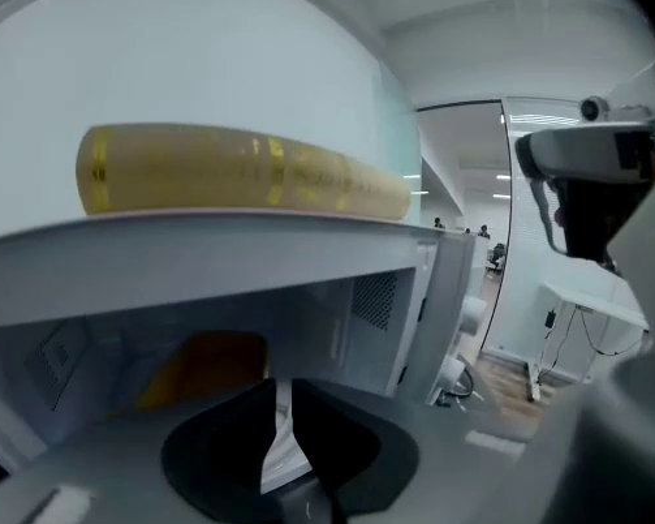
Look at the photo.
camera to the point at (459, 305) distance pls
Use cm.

16.8

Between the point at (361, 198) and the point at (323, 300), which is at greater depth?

point at (323, 300)

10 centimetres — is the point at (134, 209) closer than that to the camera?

Yes.

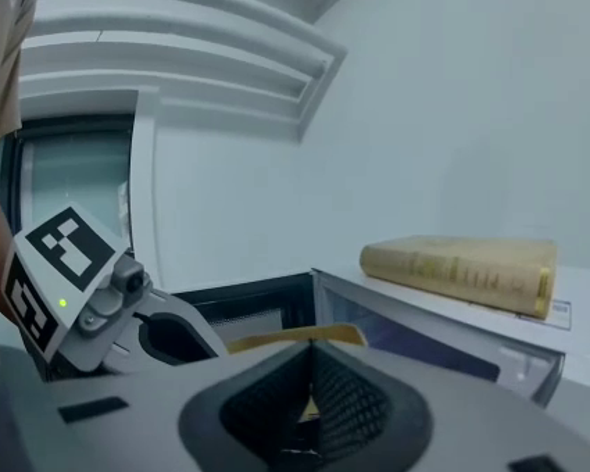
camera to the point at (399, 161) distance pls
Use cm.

79.7

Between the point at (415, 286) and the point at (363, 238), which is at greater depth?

point at (363, 238)

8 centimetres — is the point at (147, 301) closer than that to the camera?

No.

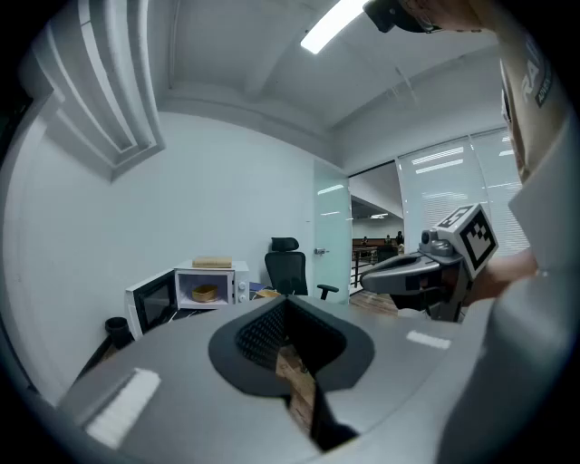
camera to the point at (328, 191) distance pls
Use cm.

210.2

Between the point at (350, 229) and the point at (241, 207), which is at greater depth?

point at (350, 229)

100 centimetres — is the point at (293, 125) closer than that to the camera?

No.

